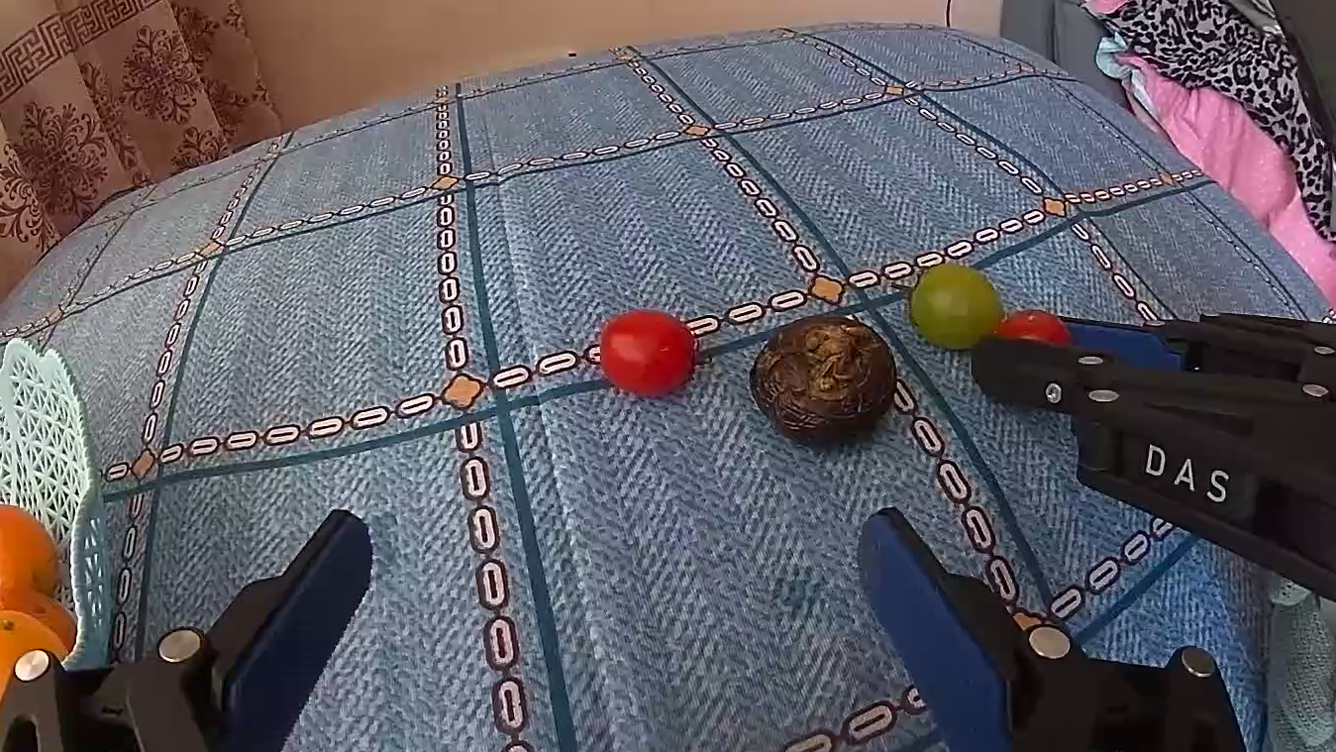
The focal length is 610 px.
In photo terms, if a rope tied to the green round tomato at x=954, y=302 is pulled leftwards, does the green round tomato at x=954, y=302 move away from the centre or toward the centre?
toward the centre
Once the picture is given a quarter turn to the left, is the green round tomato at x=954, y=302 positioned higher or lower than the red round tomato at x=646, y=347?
higher
